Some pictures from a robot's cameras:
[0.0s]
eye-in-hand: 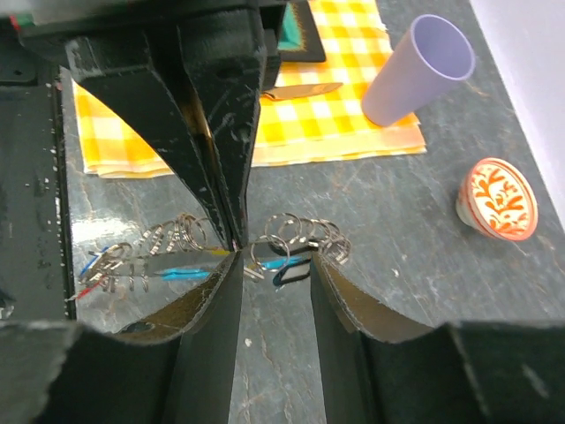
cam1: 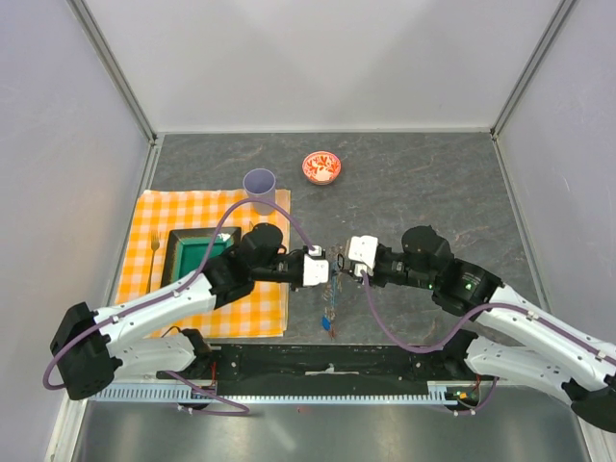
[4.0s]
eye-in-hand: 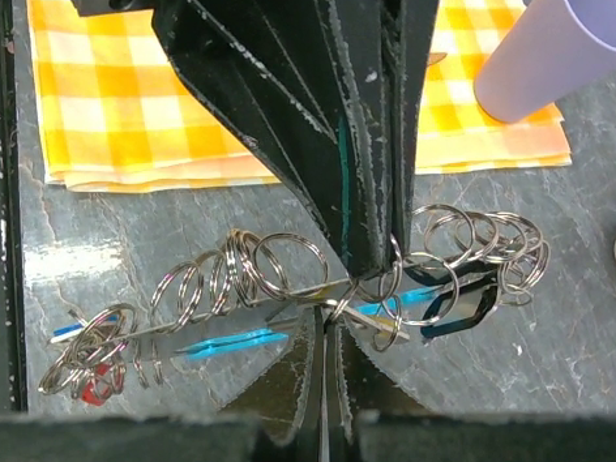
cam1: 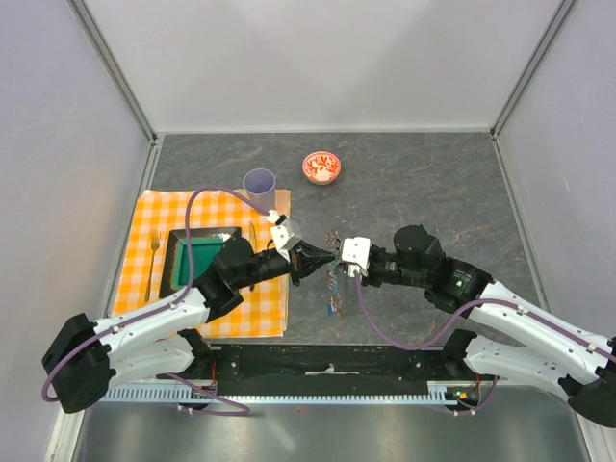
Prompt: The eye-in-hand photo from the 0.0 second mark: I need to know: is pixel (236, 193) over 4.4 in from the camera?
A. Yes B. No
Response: A. Yes

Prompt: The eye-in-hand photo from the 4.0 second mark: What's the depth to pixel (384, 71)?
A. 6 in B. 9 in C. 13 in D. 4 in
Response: D. 4 in

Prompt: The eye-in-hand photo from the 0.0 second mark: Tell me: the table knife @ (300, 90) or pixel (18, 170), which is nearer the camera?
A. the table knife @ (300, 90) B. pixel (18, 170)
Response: B. pixel (18, 170)

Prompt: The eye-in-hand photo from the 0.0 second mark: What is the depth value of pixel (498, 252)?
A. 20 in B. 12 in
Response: A. 20 in

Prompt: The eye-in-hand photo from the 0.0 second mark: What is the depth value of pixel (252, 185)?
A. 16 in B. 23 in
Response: A. 16 in

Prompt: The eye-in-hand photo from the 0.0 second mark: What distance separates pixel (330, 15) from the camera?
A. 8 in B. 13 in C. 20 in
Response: C. 20 in

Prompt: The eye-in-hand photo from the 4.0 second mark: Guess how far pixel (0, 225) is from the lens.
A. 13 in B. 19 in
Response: A. 13 in

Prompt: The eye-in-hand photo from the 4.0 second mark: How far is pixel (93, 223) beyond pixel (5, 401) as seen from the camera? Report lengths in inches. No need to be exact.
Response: 2 in

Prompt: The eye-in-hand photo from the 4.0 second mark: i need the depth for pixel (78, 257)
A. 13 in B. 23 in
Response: A. 13 in

